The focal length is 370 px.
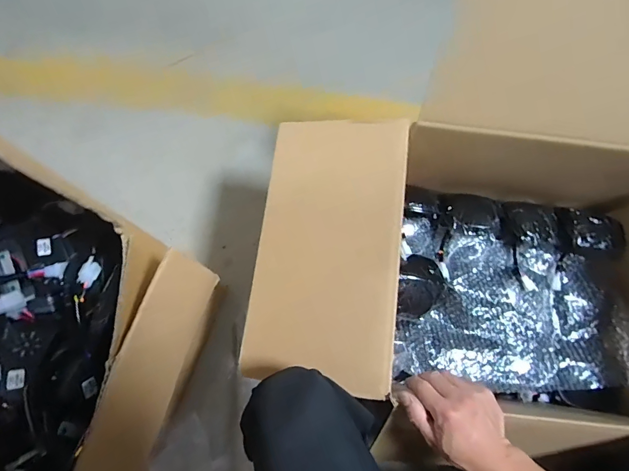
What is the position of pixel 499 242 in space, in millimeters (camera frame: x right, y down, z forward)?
(385, 15, 772)

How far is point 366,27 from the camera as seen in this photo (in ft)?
3.287

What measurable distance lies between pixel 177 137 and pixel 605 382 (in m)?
1.046

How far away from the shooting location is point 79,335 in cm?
43.1

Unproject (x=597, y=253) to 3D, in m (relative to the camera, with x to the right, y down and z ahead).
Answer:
(0.583, 0.036, 0.761)

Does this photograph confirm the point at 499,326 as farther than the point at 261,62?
No

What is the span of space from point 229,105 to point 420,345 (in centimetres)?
89.3

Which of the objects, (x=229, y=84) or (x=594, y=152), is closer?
(x=594, y=152)

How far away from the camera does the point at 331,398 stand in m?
0.404

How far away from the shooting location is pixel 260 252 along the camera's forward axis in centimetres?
59.5

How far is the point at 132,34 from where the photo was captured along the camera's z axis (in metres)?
1.523

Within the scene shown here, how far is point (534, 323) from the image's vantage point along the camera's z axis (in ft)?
2.390

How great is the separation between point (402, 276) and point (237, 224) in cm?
45.8

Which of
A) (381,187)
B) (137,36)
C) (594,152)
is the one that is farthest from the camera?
(137,36)

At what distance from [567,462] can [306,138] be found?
648mm

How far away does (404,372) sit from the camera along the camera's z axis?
683mm

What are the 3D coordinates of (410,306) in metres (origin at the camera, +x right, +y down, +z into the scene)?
(0.180, 0.132, 0.695)

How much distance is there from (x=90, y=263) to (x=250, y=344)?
24.1 cm

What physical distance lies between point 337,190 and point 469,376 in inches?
17.33

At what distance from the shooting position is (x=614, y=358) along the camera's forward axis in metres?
0.711

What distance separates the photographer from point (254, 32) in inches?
42.54

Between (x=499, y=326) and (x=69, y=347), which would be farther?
(x=499, y=326)

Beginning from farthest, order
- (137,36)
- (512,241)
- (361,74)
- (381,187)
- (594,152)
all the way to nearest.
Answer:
(137,36), (361,74), (512,241), (594,152), (381,187)
